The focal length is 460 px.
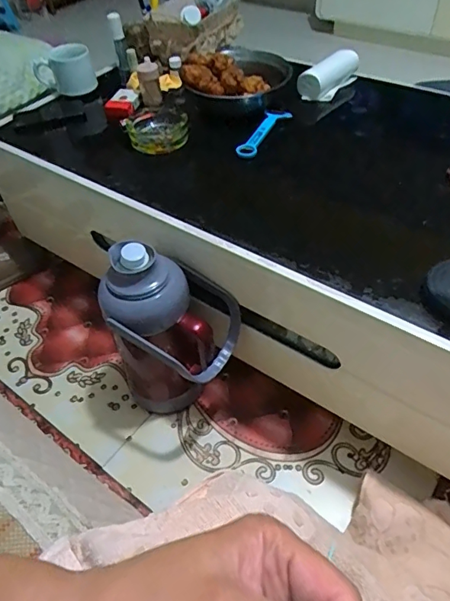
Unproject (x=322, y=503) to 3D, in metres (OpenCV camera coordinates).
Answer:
(0.175, 0.364, 0.825)

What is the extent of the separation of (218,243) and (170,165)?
343 mm

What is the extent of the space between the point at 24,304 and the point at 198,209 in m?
0.529

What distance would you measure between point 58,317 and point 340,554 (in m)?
0.897

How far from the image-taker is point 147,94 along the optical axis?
1112mm

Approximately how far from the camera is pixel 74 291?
3.961ft

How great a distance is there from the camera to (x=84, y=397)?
3.297 ft

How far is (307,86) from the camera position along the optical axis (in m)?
1.032

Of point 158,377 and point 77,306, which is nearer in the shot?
point 158,377

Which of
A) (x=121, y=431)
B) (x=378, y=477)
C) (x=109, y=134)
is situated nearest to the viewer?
(x=378, y=477)

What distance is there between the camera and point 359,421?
3.097 feet

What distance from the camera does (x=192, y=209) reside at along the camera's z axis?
1.032 m

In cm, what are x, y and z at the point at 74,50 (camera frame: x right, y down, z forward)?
(-35.0, -58.3, 107.0)

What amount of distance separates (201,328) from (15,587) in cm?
60.4

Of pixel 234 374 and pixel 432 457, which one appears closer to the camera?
pixel 432 457

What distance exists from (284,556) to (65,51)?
122.0 cm

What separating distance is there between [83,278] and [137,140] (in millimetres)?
451

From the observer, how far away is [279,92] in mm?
1019

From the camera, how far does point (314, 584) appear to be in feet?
0.550

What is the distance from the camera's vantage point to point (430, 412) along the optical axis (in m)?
0.714

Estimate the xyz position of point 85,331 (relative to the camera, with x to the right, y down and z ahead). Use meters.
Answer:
(-0.340, 0.076, 1.120)

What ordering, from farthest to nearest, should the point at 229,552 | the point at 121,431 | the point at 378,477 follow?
the point at 121,431 > the point at 378,477 > the point at 229,552

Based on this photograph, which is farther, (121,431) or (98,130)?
(98,130)
